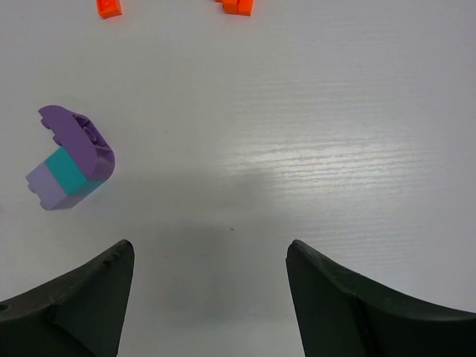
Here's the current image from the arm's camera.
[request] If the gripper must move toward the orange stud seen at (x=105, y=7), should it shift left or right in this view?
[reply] left
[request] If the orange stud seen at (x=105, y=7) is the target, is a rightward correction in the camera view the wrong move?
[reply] yes
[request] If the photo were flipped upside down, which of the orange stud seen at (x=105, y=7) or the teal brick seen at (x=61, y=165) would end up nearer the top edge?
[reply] the teal brick
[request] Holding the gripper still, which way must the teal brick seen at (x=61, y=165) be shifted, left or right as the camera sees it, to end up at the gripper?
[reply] right
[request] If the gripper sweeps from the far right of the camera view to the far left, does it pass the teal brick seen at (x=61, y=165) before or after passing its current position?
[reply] after
